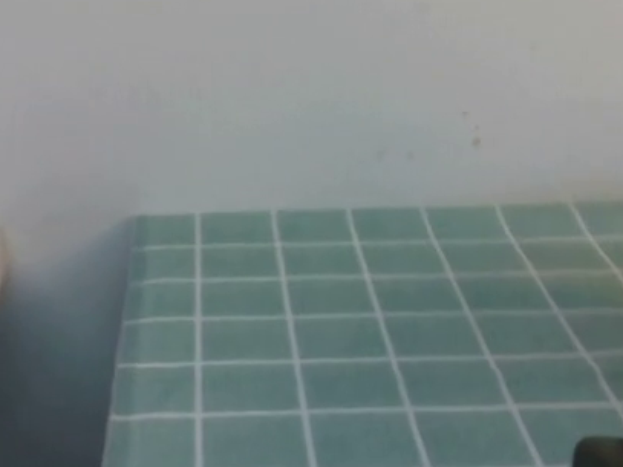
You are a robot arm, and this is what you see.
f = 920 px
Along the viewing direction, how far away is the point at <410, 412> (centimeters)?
I'd say 44.1 centimeters.

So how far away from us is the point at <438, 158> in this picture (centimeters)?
It's about 62.6 centimeters away.

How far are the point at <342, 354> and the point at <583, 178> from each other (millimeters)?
Best guess: 257 millimeters.

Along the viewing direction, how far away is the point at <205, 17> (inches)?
The point at <205, 17> sits about 22.2 inches away.

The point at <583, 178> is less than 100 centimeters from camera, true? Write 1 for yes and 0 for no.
1

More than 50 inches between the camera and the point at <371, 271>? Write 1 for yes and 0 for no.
0

